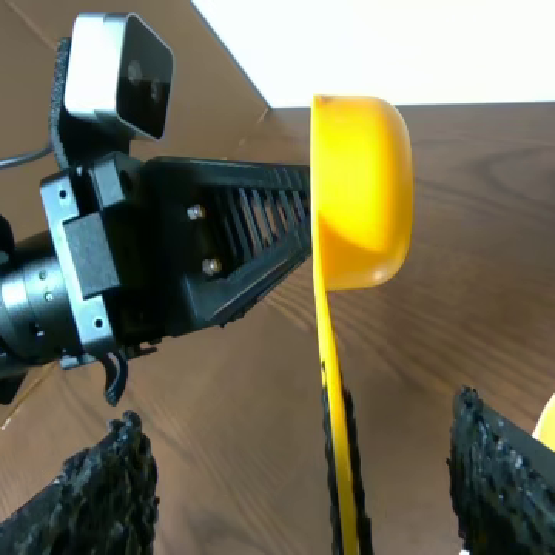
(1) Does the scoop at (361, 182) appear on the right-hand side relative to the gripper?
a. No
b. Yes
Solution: b.
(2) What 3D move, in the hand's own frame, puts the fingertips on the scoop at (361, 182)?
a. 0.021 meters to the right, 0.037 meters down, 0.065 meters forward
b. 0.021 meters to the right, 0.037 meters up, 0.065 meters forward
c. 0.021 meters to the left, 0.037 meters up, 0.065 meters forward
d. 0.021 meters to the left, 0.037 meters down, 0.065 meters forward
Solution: b.
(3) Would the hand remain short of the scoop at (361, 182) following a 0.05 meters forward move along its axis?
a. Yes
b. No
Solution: a.
